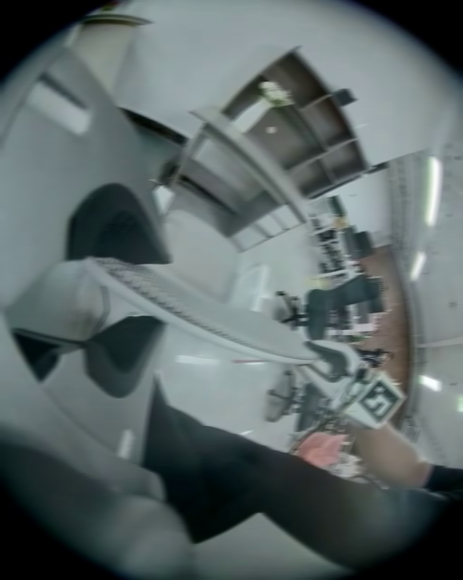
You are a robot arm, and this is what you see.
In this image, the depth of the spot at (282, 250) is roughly 2036 millimeters.
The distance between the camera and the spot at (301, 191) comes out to 970 millimeters.
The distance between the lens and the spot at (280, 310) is 1728 millimeters.
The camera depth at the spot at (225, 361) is 1094 millimeters.
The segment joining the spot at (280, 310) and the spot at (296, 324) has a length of 292 millimeters.
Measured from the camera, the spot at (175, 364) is 842 millimeters away.
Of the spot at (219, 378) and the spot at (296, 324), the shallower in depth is the spot at (219, 378).
